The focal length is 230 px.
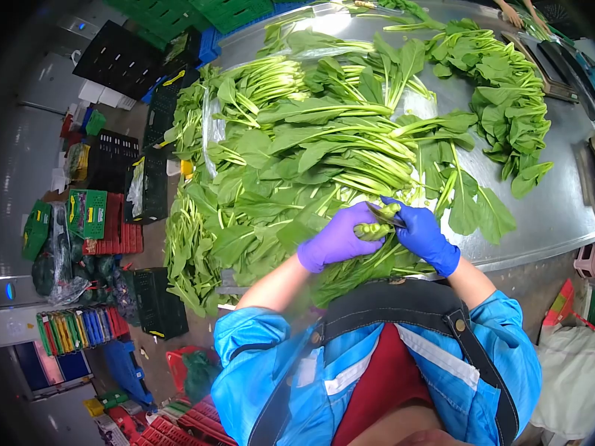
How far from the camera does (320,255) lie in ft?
1.068

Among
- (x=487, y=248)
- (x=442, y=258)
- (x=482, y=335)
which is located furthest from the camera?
(x=487, y=248)

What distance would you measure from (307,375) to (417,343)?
0.115m

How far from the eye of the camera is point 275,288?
35.2 cm

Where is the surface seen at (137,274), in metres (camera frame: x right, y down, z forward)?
(-1.452, 0.439, 1.668)

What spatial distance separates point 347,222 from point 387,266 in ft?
0.750

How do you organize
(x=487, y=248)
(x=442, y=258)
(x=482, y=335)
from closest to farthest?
(x=482, y=335)
(x=442, y=258)
(x=487, y=248)

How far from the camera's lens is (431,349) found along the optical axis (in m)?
0.166

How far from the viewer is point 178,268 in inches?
30.31

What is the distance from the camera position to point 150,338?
6.162ft

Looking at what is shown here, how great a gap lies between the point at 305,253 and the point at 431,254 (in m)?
0.201

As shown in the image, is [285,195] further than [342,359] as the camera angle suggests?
Yes

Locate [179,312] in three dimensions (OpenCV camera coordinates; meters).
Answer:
(-0.982, 0.720, 1.606)

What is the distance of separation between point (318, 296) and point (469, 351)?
1.076ft

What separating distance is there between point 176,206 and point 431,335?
102.6 centimetres

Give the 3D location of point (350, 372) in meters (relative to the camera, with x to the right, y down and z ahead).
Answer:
(0.050, 0.139, 0.177)

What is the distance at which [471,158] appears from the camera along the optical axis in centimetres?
45.5

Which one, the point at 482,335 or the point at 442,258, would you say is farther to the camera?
the point at 442,258

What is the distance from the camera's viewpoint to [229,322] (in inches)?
12.27

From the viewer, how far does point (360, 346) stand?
0.653 ft

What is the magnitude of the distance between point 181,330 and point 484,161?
2.167 meters

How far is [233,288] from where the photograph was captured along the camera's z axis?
24.79 inches
